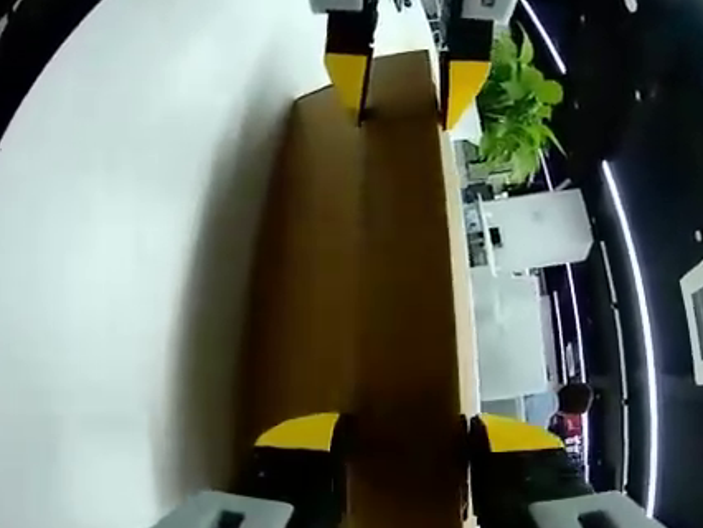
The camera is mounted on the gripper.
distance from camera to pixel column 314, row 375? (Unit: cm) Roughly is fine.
13 cm, roughly.
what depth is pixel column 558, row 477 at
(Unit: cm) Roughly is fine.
It's 6 cm away.
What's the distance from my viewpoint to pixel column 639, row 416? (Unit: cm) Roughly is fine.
It's roughly 299 cm from the lens.
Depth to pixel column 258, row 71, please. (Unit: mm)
Looks like 210 mm.
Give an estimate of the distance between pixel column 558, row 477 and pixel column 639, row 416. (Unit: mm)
Looks like 5011 mm.
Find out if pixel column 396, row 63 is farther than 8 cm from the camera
yes
